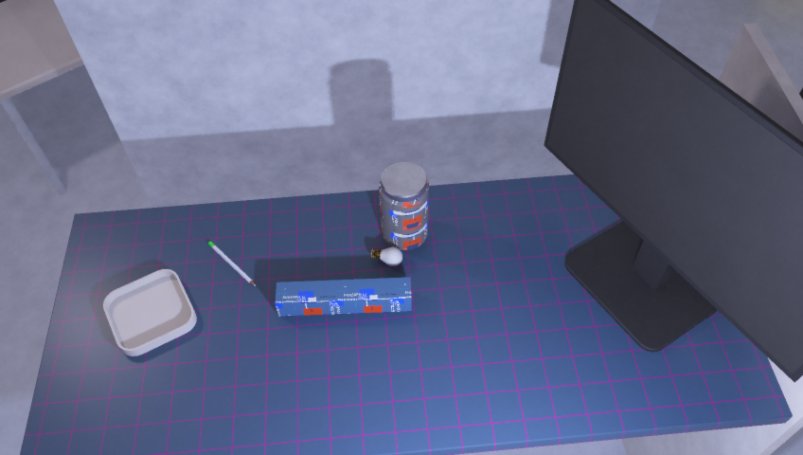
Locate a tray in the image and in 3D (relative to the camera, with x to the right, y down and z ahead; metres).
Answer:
(149, 312), at (-0.421, 0.141, 1.194)

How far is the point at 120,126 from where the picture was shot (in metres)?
1.60

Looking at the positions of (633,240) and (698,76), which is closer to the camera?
(698,76)

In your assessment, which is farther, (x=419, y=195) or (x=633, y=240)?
(x=633, y=240)

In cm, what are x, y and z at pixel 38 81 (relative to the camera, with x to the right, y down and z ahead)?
(-105.0, -42.3, 207.2)

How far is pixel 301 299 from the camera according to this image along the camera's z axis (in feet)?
3.79

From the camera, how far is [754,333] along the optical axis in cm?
101.9

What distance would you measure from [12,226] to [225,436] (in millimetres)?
1632

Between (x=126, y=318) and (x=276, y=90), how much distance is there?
612mm

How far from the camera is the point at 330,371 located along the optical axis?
1.13 metres

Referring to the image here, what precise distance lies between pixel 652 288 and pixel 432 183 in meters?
0.78

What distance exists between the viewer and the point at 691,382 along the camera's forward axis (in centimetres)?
110.8

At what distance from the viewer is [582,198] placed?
4.355 feet

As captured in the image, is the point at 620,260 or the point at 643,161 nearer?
the point at 643,161

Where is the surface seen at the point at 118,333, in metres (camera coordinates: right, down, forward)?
(-0.462, 0.173, 1.172)

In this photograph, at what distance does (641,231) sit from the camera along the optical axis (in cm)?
113.7

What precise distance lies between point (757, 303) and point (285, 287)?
2.308 feet

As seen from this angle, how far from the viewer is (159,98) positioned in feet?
5.08

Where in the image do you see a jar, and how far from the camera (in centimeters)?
(404,205), 115.8 centimeters
